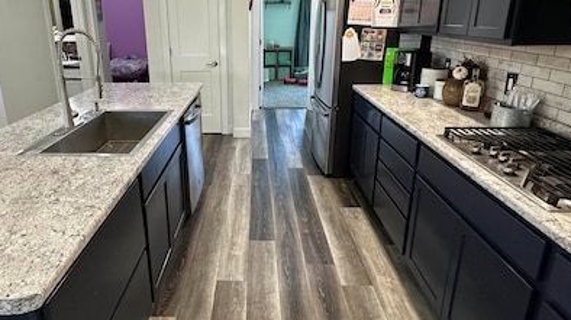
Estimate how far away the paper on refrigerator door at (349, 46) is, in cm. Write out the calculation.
Edges: (351, 27), (350, 61)
Actual span ≈ 28.8 cm
Span in pixels = √((351 − 350)² + (61 − 27)²) = 34 px
Focal length ≈ 360 px
Distance from the camera = focal length × actual span / span in pixels = 360 × 28.8 / 34 = 304.9 cm
